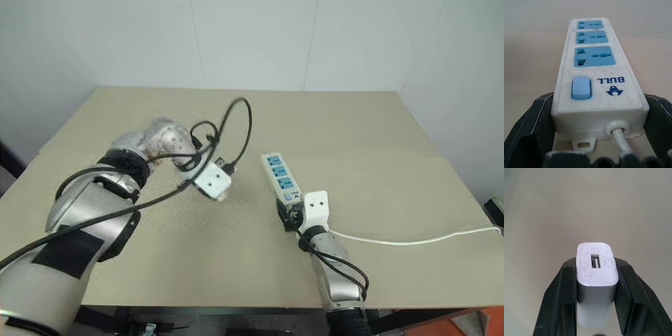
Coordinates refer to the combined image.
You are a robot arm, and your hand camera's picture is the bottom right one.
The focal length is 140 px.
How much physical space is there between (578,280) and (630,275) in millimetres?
27

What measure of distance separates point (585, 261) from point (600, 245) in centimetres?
1.8

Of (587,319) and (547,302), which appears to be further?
(587,319)

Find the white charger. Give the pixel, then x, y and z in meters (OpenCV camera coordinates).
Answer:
(595, 283), at (0.004, 0.016, 0.074)

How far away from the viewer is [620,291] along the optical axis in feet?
0.243

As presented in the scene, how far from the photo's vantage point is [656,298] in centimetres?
6.7

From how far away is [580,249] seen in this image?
9.5 cm

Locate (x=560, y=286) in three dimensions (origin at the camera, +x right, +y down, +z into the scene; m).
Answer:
(-0.013, 0.016, 0.068)

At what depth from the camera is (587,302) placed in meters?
0.082

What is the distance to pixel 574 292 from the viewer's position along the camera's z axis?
65mm

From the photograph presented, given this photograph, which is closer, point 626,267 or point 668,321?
point 668,321

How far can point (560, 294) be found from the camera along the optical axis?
0.064 meters

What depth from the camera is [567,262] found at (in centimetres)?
8.8

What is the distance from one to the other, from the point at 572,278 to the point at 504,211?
0.146 m

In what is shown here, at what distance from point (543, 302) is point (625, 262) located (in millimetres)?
52

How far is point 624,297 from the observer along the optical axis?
0.230 feet

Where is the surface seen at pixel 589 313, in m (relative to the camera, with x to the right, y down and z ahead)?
(0.001, 0.039, 0.091)
